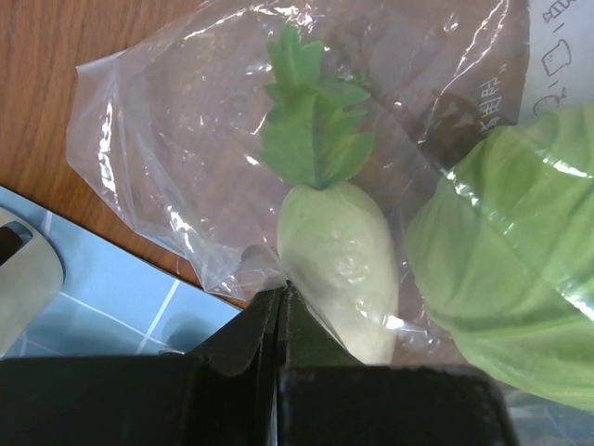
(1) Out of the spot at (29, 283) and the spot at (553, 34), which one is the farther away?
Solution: Between the spot at (29, 283) and the spot at (553, 34), the greater distance from the camera belongs to the spot at (29, 283).
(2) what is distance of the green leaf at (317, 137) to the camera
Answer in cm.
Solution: Measured from the camera, the green leaf at (317, 137) is 13.6cm away.
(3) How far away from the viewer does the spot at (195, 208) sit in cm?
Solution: The z-distance from the camera to the spot at (195, 208) is 17.9cm.
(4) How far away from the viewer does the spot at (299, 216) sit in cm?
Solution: The image puts the spot at (299, 216) at a depth of 13.9cm.
